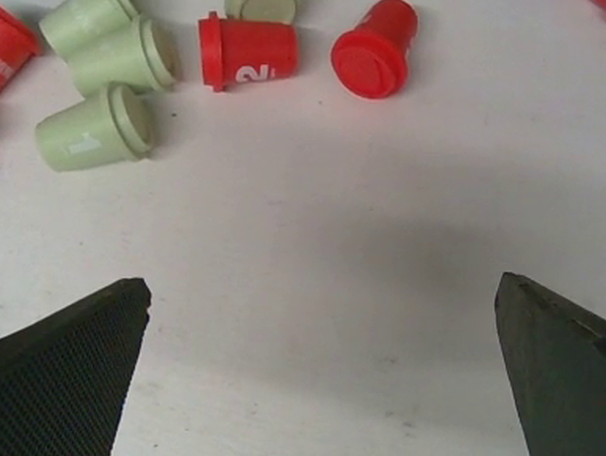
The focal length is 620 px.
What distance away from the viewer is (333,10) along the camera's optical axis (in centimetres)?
31.4

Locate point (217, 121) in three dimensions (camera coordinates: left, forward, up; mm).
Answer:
(40, 291, 50)

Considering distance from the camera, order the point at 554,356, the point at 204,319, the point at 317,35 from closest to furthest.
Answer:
the point at 554,356
the point at 204,319
the point at 317,35

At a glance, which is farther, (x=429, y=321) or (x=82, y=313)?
(x=429, y=321)

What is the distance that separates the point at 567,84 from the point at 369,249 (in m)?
0.129

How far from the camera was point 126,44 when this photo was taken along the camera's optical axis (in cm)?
27.2

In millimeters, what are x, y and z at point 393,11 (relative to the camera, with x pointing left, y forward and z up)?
(-42, 281, 99)

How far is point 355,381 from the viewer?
0.246 metres

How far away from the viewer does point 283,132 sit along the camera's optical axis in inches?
11.33

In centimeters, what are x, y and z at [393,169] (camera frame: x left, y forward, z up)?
(-4.1, 27.9, 2.7)

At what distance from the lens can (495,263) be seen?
26.1 cm

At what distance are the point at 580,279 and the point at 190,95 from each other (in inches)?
7.70

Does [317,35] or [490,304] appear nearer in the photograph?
[490,304]

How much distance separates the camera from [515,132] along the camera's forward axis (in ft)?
0.931

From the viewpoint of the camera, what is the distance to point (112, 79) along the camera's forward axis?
0.277 m

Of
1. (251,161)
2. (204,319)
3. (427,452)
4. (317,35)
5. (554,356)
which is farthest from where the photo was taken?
(317,35)

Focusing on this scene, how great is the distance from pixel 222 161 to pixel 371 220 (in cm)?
7.4

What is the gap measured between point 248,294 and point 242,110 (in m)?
0.090

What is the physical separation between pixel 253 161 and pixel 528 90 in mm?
136

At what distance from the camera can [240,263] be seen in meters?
0.265

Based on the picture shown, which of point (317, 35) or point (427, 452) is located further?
point (317, 35)

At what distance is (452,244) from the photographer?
10.44 inches

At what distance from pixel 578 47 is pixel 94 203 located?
0.244 m
